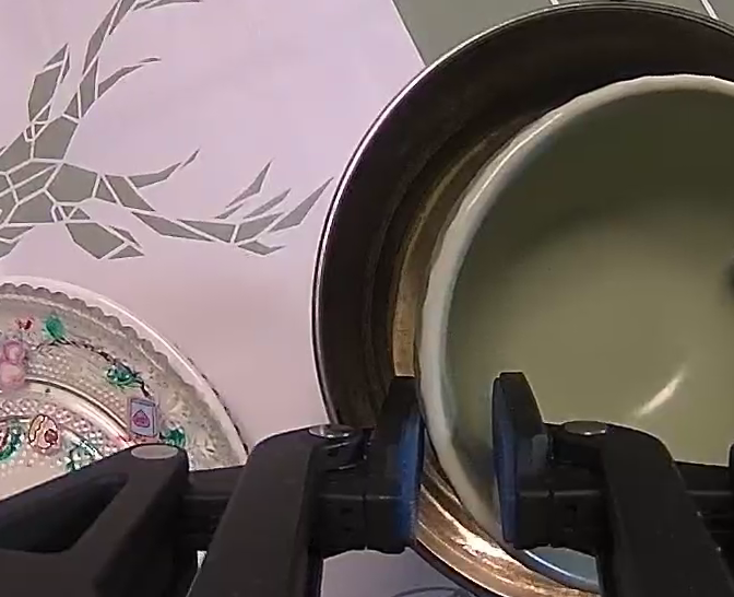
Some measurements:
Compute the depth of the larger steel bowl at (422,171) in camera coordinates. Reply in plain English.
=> The distance between the lens and the larger steel bowl at (422,171) is 14.7 cm.
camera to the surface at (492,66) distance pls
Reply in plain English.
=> Measured from the camera, the surface at (492,66) is 14.4 cm away.
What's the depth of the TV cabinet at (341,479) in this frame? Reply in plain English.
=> I can't spot any TV cabinet.
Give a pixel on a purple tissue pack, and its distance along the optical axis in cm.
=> I don't see any purple tissue pack in this image.
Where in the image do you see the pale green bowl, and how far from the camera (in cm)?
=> (639,279), 15.7 cm
